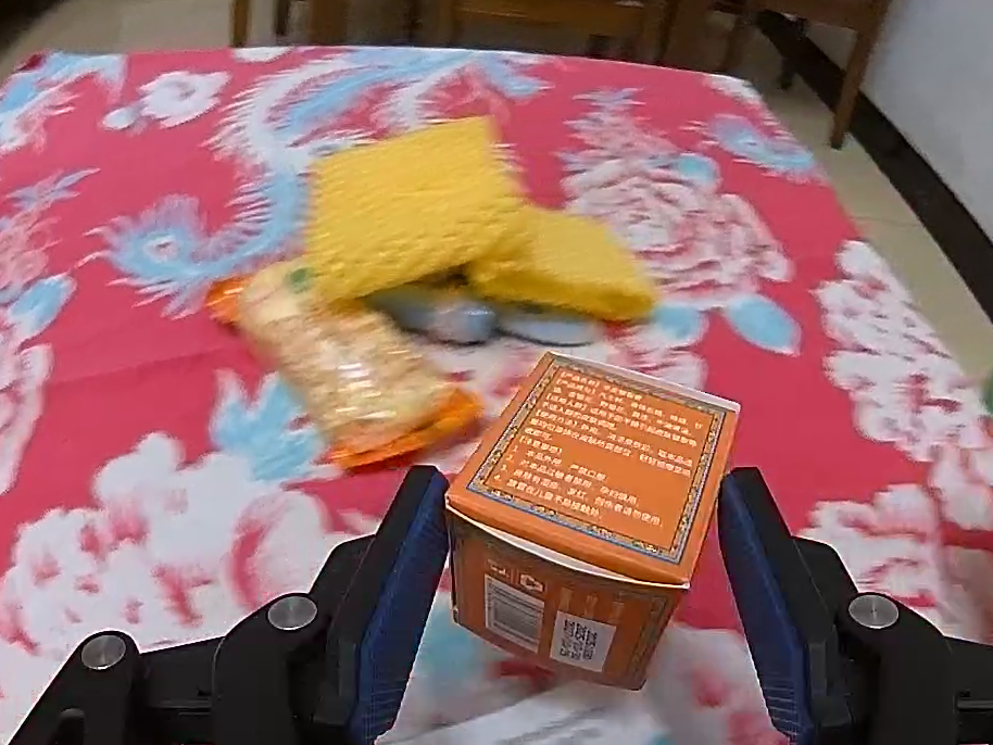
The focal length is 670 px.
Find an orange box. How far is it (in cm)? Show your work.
Location: (583, 500)
Edge pixels: (456, 478), (699, 553)
Size in the image = √((699 − 456)² + (553 − 478)²) = 254 px
Actual size ≈ 4.4 cm
Depth = focal length × actual size ÷ size in the image = 670 × 4.4 ÷ 254 = 11.6 cm
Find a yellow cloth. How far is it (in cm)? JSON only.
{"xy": [560, 260], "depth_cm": 25.6}
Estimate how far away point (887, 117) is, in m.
1.660
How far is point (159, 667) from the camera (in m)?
0.065
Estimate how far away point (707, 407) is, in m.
0.135
